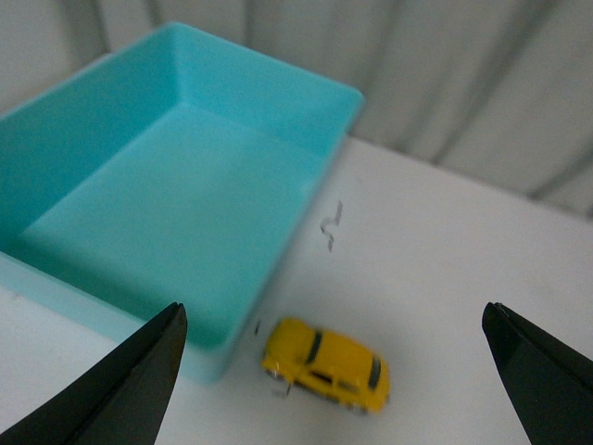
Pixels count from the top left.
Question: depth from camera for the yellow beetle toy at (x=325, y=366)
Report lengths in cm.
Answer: 27.5 cm

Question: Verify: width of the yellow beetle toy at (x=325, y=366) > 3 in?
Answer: no

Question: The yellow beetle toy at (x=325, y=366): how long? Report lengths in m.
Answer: 0.102 m

